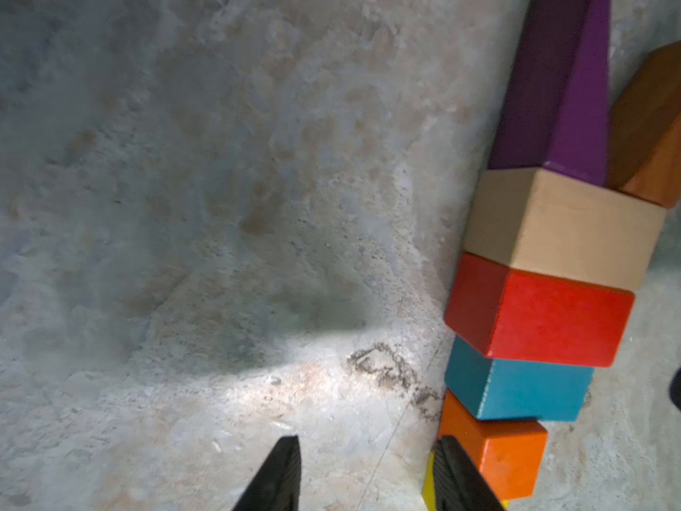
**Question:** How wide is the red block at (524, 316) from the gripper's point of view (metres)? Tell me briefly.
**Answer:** Close to 0.028 m.

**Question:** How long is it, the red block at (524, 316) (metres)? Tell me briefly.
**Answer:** Somewhere around 0.065 m.

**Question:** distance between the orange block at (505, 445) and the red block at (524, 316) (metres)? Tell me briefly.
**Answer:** Looks like 0.048 m.

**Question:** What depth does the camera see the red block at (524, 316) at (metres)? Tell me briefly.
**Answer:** About 0.107 m from the camera.

